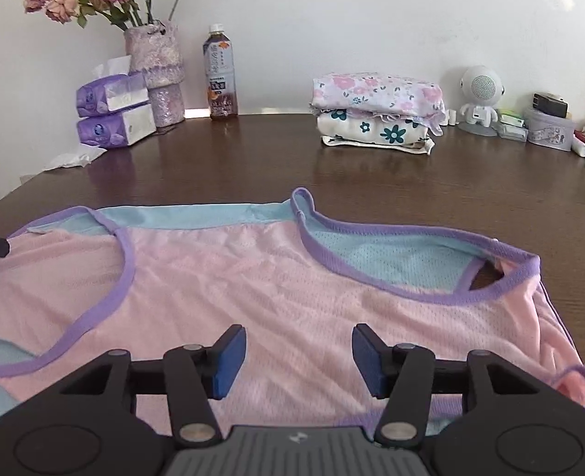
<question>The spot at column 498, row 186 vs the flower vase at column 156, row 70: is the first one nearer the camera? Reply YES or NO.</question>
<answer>YES</answer>
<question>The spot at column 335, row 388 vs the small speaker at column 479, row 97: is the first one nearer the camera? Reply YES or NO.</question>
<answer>YES</answer>
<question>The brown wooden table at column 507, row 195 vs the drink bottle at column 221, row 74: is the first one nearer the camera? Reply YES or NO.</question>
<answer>YES</answer>
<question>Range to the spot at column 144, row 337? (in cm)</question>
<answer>approx. 19.6 cm</answer>
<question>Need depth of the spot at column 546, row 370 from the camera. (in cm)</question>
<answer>approx. 13.9 cm</answer>
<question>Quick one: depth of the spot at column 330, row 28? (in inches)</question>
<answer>approx. 23.7 in</answer>
